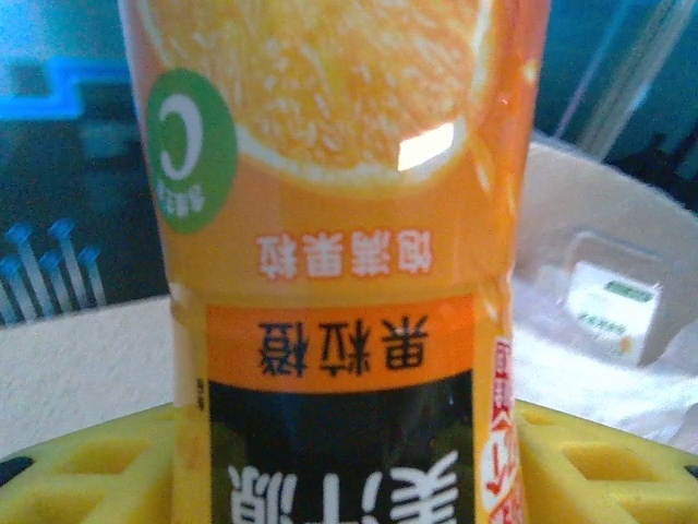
Measured across, the red-orange label near (335, 349) comes to 1.1 cm.
The camera is separated from the red-orange label near (335, 349) by 5.5 cm.
The estimated length of the red-orange label near (335, 349) is 3.7 cm.
The red-orange label near (335, 349) and the orange bottle near (338, 144) are 2.6 cm apart.
